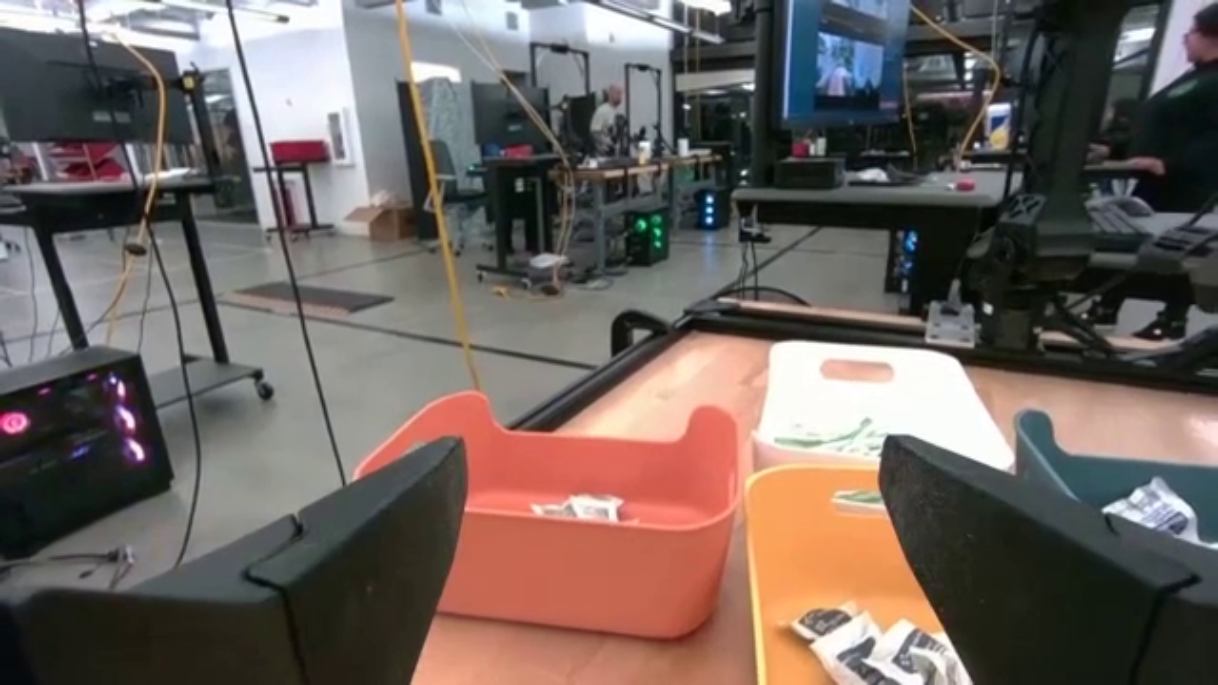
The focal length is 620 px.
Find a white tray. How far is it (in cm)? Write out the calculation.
Position in the image: (916, 400)
Opposite edges: (766, 405), (982, 405)
Size in the image = 982 - 766 = 216 px
Physical size ≈ 14.5 cm
Depth = focal length × physical size / size in the image = 620 × 14.5 / 216 = 41.6 cm
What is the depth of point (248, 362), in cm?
278.4
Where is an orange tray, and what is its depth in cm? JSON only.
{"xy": [556, 571], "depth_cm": 30.0}
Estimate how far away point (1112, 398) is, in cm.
60.0
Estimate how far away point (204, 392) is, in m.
2.305
